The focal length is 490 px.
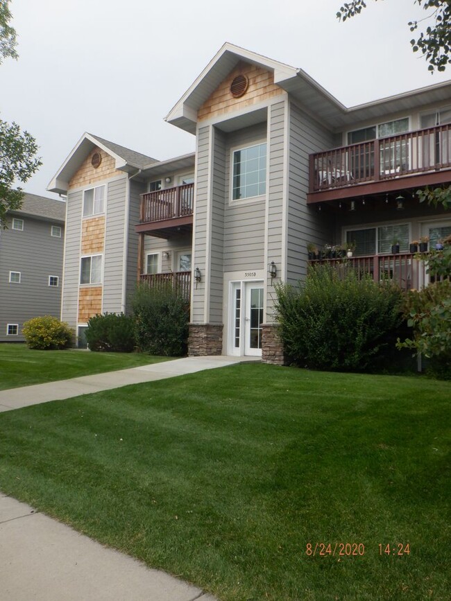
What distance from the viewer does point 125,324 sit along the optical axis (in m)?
16.7

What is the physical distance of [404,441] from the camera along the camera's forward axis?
513 centimetres

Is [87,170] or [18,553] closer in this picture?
[18,553]

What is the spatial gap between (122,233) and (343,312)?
10794 mm

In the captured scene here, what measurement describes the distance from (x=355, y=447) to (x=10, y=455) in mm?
3803

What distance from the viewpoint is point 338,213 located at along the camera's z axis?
14555mm

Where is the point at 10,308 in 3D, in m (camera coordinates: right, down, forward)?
(-10.93, 0.39, 25.00)

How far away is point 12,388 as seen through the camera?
9.51m

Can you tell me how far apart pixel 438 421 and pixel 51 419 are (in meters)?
5.14

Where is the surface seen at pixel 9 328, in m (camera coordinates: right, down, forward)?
(-10.87, 1.43, 24.80)

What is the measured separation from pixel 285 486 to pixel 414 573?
1.42 meters

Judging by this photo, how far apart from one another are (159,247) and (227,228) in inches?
194

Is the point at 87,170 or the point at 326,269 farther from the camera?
the point at 87,170

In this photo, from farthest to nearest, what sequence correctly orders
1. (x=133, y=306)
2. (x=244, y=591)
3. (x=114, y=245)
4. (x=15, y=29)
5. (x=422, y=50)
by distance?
(x=114, y=245), (x=133, y=306), (x=15, y=29), (x=422, y=50), (x=244, y=591)

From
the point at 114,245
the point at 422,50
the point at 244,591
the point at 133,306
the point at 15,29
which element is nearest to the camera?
the point at 244,591

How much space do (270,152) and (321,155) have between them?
1469mm

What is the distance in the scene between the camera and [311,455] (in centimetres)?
492

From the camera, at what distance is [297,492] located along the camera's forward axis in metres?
4.15

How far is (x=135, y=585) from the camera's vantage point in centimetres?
297

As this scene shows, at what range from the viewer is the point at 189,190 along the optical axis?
16047mm

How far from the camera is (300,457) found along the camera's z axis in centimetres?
491

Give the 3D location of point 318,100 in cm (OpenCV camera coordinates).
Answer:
(252, -542, 1331)
